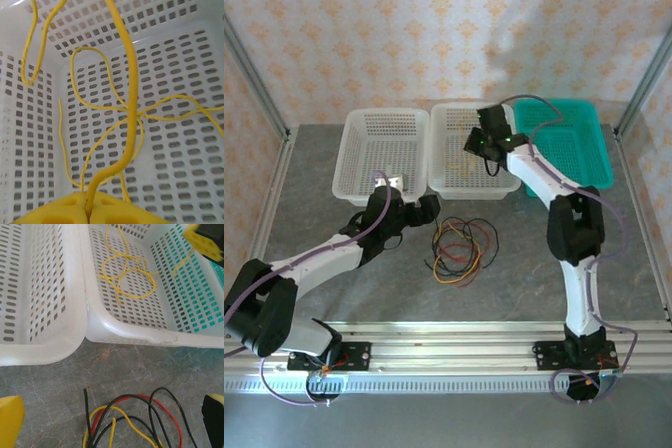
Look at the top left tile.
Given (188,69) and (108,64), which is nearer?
(188,69)

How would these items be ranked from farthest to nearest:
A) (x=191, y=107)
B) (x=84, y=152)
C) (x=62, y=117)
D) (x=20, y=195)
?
(x=62, y=117) > (x=84, y=152) > (x=191, y=107) > (x=20, y=195)

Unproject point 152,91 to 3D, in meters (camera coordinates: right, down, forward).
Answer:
(0.042, -0.021, 0.244)

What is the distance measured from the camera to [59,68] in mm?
290

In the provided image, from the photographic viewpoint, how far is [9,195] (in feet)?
0.634

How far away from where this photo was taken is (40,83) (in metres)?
0.261

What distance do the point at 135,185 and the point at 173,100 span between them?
9.4cm

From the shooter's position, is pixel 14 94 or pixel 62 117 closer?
pixel 14 94

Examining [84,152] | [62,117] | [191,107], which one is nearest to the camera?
[191,107]

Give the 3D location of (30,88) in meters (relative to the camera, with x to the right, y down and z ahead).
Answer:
(-0.093, -0.027, 0.247)

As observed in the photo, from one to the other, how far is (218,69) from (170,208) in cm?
14.0

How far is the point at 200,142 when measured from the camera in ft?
0.700

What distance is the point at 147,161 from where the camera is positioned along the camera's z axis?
0.224 m

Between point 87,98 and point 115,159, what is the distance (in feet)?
0.270

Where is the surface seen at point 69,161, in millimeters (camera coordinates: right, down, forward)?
(-50, 57, 254)

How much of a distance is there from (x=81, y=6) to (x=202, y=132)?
0.573 ft

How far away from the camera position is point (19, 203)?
0.652ft

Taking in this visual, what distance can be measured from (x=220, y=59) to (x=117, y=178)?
0.513 feet

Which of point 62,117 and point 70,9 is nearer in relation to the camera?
point 70,9

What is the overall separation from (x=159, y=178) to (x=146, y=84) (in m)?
0.100

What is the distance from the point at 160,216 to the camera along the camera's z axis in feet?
0.675

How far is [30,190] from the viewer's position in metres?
0.213

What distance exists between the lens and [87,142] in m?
0.254
